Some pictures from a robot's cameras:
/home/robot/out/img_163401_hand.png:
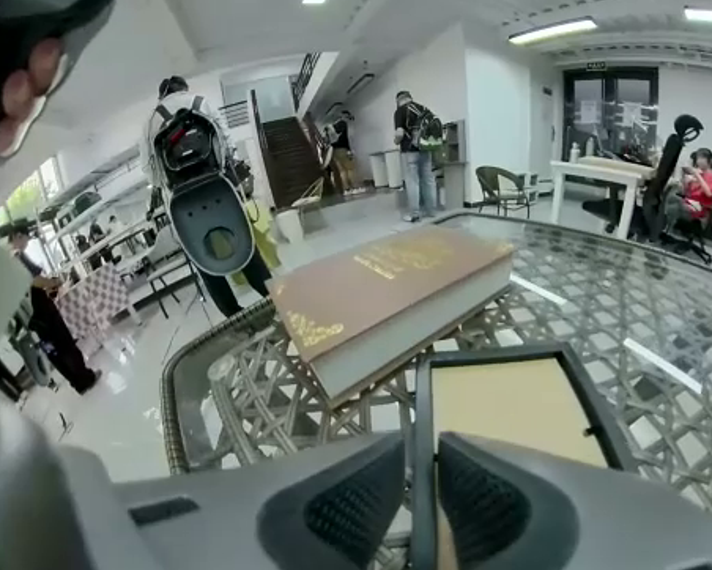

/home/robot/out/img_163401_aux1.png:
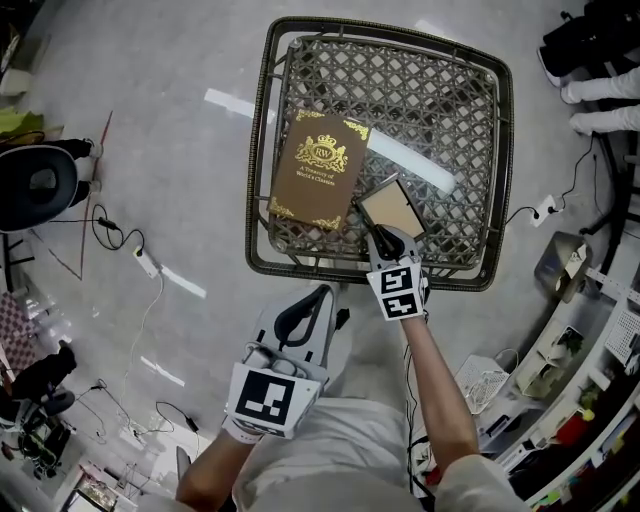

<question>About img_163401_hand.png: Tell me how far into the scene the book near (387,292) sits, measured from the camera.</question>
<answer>0.17m</answer>
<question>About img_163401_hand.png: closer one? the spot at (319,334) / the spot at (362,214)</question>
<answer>the spot at (319,334)</answer>
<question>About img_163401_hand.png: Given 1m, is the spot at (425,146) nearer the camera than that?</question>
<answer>no</answer>
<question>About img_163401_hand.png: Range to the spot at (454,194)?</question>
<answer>3.21m</answer>
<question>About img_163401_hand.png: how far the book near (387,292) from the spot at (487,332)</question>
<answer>0.10m</answer>
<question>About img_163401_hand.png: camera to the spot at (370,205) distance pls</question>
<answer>3.79m</answer>
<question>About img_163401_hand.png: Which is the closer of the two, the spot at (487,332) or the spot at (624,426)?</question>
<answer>the spot at (624,426)</answer>
